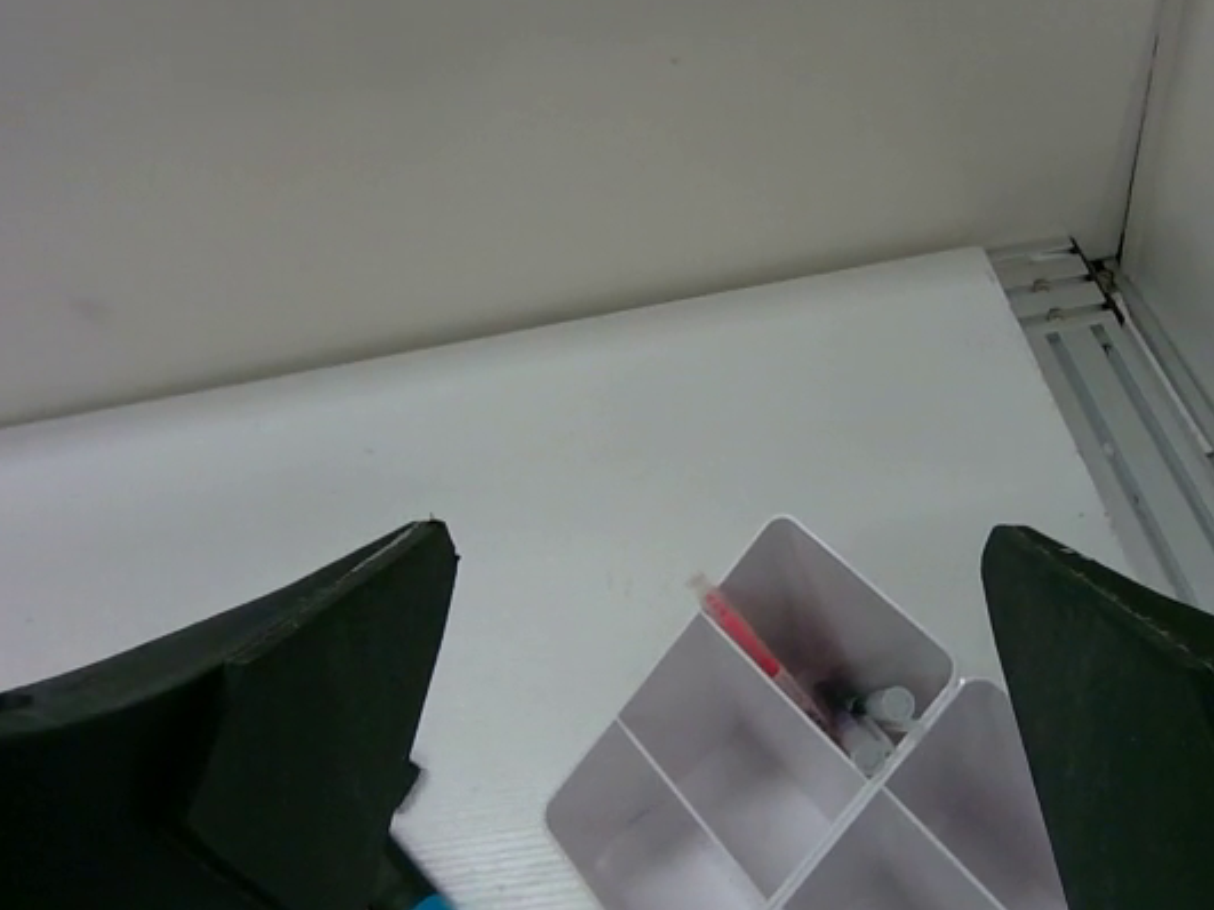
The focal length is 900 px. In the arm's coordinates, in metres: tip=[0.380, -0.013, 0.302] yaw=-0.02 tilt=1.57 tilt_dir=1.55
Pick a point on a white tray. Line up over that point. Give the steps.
White tray: pixel (716, 890)
Spot straight below the gripper: (809, 876)
Gap right in the picture ≈ -0.046 m
Gap up in the picture ≈ 0.019 m
Picture right, in the arm's axes = (cos(yaw), sin(yaw)) = (cos(-0.02), sin(-0.02)) = (1.000, -0.020)
Picture up, in the arm's axes = (-sin(yaw), cos(yaw)) = (0.020, 1.000)
Move = gap right × picture right + gap up × picture up = -0.046 × (1.000, -0.020) + 0.019 × (0.020, 1.000) = (-0.046, 0.020) m
New position = tip + move = (0.380, -0.013) + (-0.046, 0.020) = (0.334, 0.007) m
Length of the move = √((-0.046)² + 0.020²) = 0.050 m
Already lined up (within 0.02 m)? 0.050 ≥ 0.02, so no
